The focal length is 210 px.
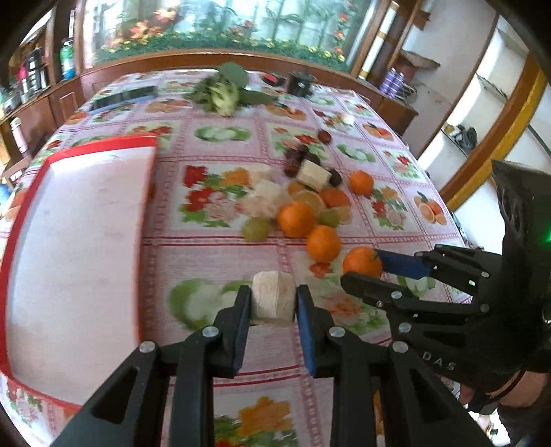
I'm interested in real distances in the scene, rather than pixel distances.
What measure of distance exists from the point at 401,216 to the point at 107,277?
0.376 metres

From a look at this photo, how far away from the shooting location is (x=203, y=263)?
177 mm

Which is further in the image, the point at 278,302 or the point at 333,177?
the point at 333,177

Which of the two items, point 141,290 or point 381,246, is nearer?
point 141,290

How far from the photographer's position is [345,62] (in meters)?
0.987

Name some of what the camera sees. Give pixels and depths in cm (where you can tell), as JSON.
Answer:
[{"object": "black cup", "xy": [299, 83], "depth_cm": 42.4}, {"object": "red-rimmed white tray", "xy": [72, 248]}, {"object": "leafy green vegetable", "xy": [224, 91], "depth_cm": 30.5}, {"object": "floral tablecloth", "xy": [214, 254], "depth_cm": 18.4}, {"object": "dark phone-like slab", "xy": [124, 95], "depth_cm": 30.5}, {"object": "pale white fruit chunk", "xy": [273, 298], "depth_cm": 10.3}]

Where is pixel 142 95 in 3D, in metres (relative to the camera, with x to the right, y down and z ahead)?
(-0.279, -0.305, 0.313)

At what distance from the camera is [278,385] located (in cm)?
13.4

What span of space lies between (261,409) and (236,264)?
0.413ft

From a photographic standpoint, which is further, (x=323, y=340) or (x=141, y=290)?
(x=141, y=290)

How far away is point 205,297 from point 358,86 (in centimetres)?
152.9

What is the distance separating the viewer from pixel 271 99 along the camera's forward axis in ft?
1.232

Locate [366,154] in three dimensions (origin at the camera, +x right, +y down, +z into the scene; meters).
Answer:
(0.182, -0.159, 0.358)

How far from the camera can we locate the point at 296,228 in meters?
0.192

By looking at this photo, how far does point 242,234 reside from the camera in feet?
0.664

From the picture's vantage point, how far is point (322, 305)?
0.181m

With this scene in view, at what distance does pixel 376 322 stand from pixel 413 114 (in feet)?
5.695

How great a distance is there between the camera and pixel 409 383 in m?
0.046
